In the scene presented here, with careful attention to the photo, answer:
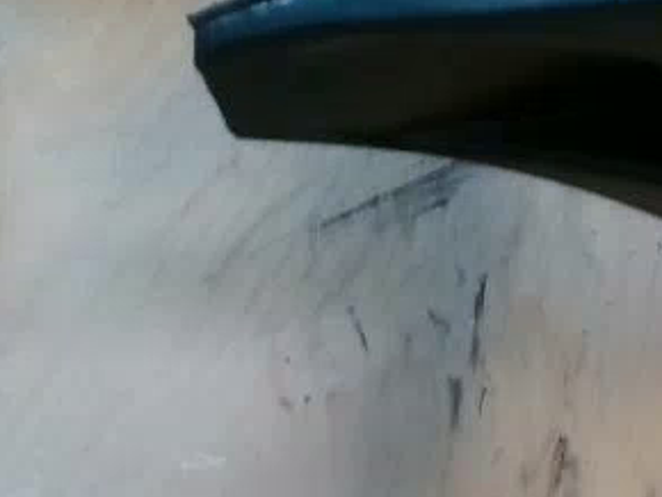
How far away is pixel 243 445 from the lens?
308 millimetres

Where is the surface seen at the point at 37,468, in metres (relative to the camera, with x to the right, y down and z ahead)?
(-0.062, 0.047, 0.297)

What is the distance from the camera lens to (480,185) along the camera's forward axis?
0.359 metres

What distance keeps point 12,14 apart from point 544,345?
164mm

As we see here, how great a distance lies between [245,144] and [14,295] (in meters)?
0.072

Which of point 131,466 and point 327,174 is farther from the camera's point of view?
point 327,174

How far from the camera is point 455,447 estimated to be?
0.315 m

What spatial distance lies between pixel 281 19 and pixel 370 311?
0.160 metres

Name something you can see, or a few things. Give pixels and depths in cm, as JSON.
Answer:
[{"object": "wooden table", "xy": [281, 393], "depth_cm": 31.6}]

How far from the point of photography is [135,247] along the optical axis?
0.333 metres

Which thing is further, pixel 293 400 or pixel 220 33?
pixel 293 400

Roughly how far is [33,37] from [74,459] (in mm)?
122

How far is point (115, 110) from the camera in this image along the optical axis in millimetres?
355

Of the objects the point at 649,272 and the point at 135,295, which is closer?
the point at 135,295

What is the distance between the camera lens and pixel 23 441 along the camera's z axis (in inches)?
11.83

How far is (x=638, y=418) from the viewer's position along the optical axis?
1.072 feet

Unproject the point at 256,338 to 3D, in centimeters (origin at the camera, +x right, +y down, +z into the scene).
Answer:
(-1.7, 2.1, 32.3)

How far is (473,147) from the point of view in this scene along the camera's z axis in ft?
0.621
